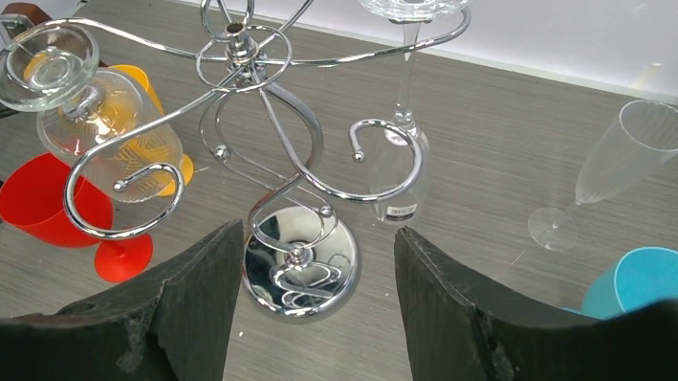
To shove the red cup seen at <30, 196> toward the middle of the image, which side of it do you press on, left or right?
Left

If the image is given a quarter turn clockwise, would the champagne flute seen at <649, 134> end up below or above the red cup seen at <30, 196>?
Below

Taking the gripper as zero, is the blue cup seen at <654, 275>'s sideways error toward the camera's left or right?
Right

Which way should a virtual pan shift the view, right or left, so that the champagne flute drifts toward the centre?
Right

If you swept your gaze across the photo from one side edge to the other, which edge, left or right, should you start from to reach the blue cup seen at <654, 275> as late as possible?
Left

